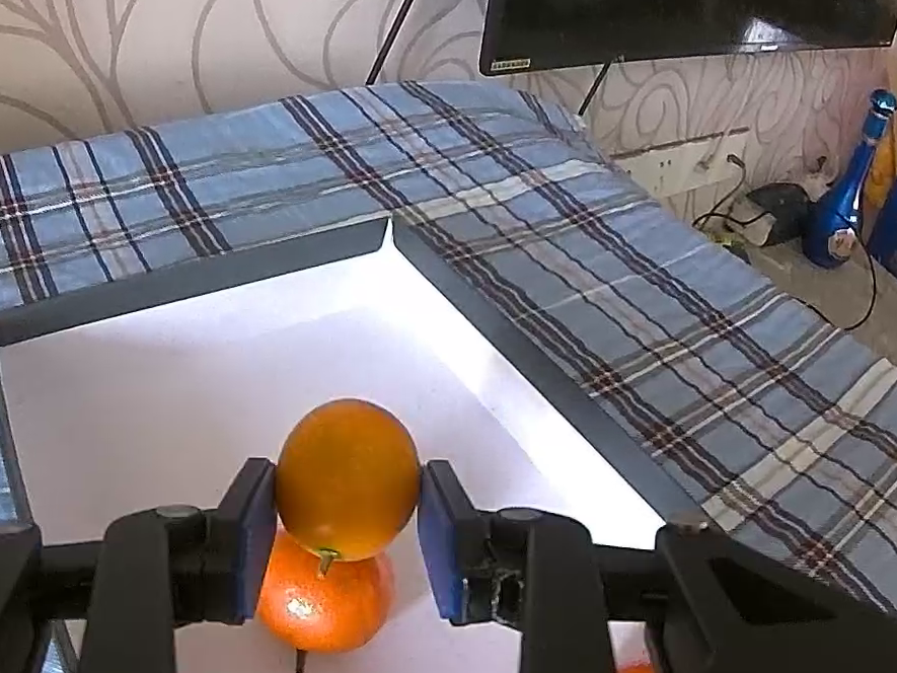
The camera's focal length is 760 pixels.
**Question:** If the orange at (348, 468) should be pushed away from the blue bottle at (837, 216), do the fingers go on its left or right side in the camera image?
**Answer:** right

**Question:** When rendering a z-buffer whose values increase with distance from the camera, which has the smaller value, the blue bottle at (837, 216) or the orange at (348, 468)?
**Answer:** the orange

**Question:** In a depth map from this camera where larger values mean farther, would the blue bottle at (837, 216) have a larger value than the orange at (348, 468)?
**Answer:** yes

